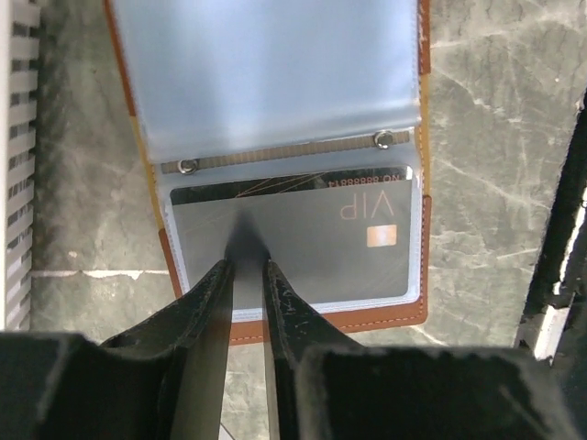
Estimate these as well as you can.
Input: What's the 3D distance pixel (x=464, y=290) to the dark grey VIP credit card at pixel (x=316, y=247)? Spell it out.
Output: seven centimetres
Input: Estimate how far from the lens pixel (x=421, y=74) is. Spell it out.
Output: fourteen centimetres
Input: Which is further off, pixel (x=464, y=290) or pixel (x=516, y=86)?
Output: pixel (x=464, y=290)
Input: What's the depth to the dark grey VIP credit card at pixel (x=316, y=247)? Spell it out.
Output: sixteen centimetres
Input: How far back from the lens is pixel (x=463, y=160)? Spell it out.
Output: sixteen centimetres
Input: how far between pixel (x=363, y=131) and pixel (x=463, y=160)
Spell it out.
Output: four centimetres
